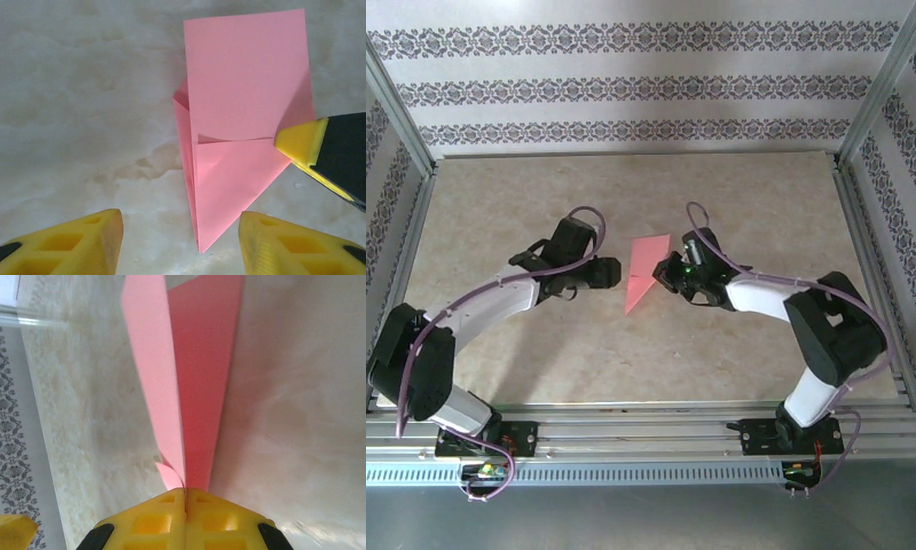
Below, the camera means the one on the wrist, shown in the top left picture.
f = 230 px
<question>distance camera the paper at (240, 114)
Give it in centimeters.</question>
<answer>17.9</answer>
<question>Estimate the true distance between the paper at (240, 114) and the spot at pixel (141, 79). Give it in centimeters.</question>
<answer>9.2</answer>
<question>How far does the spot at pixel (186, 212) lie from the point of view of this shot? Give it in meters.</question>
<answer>0.203</answer>
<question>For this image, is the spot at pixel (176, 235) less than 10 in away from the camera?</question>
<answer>Yes.</answer>
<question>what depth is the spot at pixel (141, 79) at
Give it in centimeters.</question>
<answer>20.3</answer>
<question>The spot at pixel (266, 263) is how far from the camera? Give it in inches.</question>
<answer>2.6</answer>
